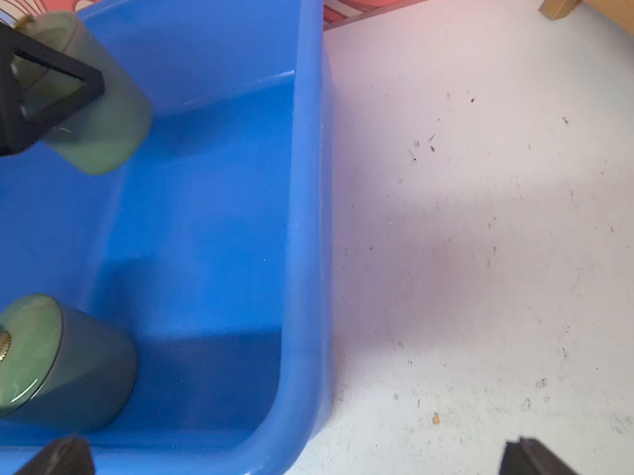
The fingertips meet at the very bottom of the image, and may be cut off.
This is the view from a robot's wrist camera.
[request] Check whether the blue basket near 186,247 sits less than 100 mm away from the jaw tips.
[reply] No
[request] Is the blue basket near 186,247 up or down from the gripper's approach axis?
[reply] Down
